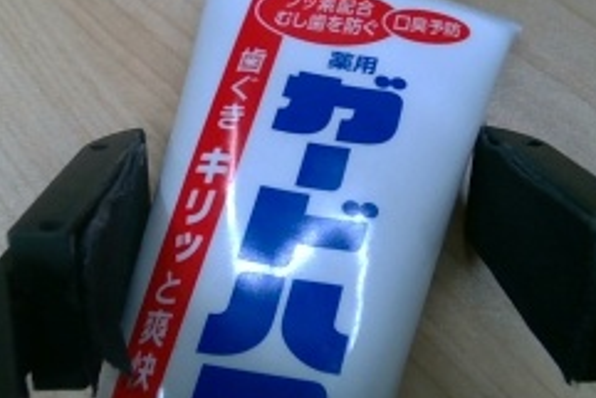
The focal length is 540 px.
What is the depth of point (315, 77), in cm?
8.2
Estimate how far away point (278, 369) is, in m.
0.073
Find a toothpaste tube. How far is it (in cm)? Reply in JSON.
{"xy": [344, 65], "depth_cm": 8.4}
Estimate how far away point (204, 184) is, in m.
0.080
